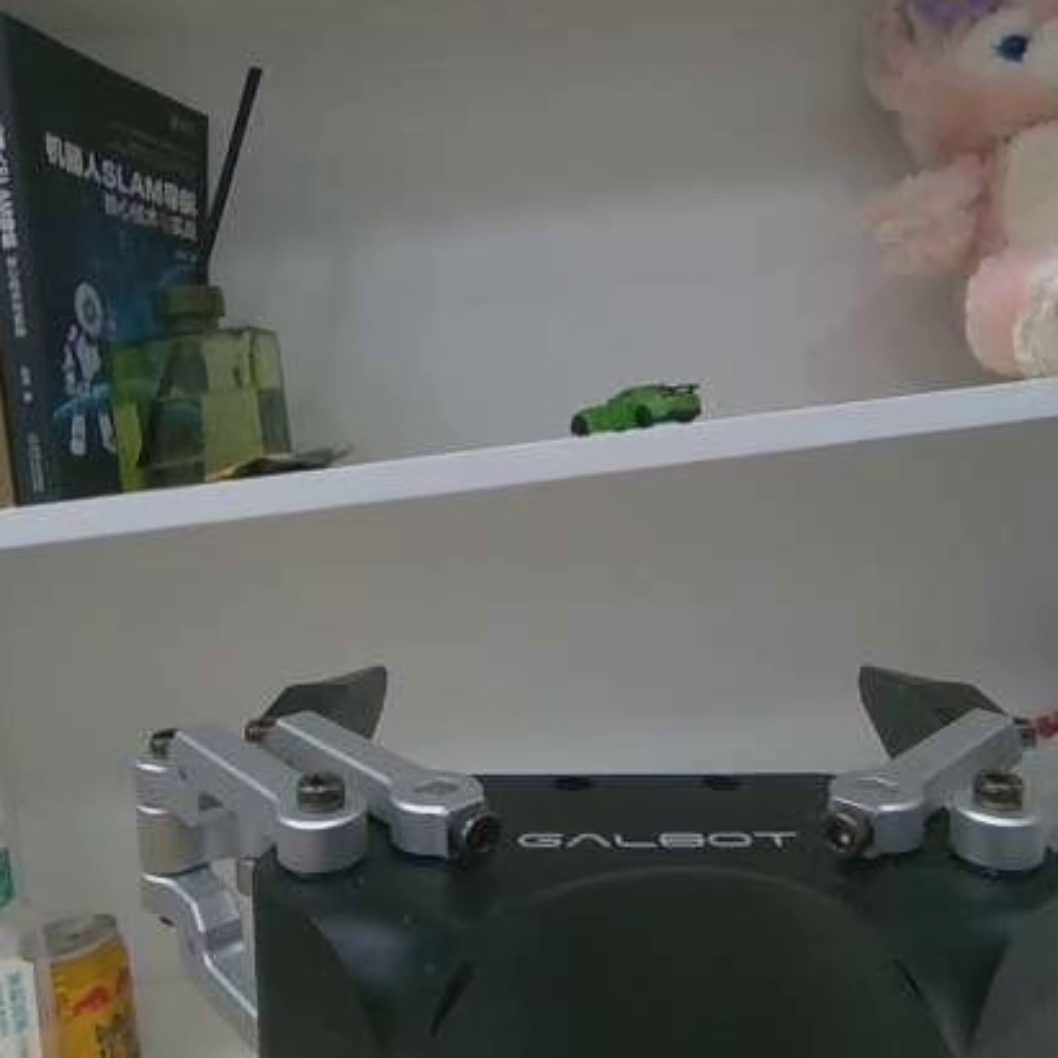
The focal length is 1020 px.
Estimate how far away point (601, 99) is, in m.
0.705
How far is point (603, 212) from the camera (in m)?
0.707
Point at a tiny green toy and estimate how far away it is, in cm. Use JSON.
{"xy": [637, 408], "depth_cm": 55.7}
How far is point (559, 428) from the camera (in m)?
0.710
